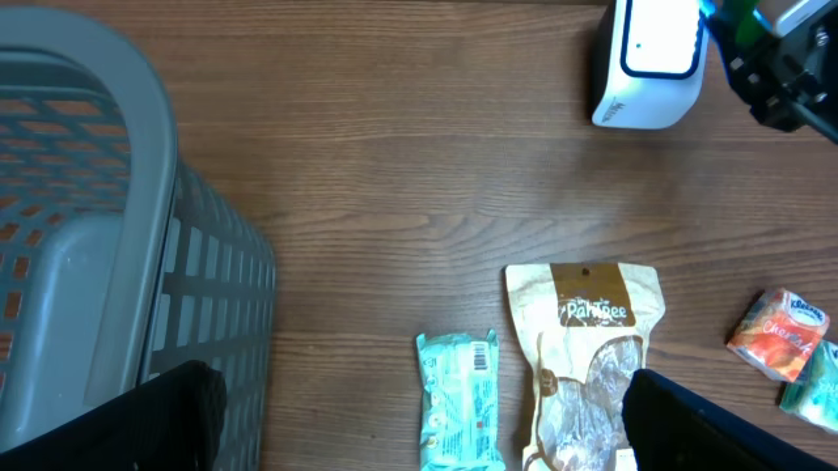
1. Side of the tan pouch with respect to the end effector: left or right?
Right
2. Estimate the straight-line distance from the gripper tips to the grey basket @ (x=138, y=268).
~97 mm
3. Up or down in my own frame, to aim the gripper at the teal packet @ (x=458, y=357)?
Down
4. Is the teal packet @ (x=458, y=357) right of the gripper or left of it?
Right
